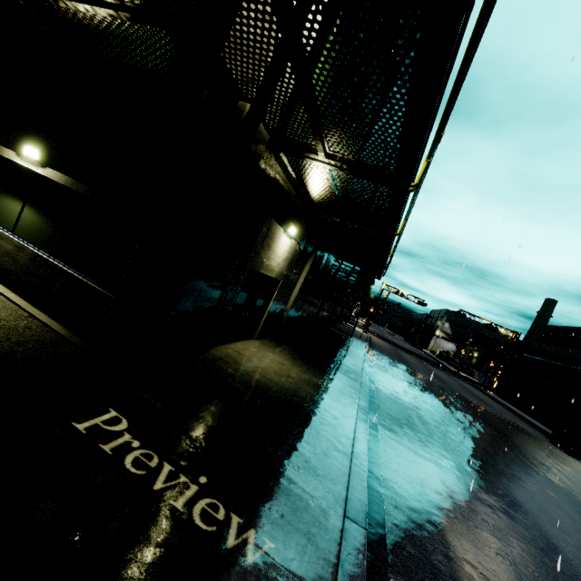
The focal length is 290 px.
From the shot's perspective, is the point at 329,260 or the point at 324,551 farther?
the point at 329,260

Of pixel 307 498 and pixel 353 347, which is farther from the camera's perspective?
pixel 353 347

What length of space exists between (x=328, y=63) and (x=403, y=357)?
36035 mm

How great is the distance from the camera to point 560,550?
624 cm

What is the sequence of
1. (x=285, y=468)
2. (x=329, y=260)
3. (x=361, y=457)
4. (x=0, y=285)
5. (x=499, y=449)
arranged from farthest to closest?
(x=329, y=260) > (x=499, y=449) > (x=0, y=285) > (x=361, y=457) > (x=285, y=468)

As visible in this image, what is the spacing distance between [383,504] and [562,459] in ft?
62.6

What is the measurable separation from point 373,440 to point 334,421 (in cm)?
132

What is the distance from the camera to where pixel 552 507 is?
848cm

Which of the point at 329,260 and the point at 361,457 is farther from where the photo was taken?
the point at 329,260

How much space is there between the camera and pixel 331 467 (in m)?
4.90

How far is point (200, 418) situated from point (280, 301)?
7.20 meters

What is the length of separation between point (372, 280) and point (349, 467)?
1328 cm

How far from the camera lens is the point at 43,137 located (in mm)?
6234

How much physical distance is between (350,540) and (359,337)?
2852 centimetres

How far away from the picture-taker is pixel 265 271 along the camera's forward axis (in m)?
8.88

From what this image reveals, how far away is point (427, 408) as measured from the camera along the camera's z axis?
45.6 feet

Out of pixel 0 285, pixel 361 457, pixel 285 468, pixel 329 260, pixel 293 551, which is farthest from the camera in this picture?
pixel 329 260

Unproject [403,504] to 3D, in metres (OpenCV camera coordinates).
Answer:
(2.06, 3.90, 5.30)

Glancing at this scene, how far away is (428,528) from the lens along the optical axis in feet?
16.2

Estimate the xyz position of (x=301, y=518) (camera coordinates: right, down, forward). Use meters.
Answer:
(0.14, 2.79, 3.55)

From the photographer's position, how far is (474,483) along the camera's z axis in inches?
302

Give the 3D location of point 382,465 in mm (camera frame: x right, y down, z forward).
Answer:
(2026, 3842, 6387)

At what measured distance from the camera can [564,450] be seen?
20.1 m
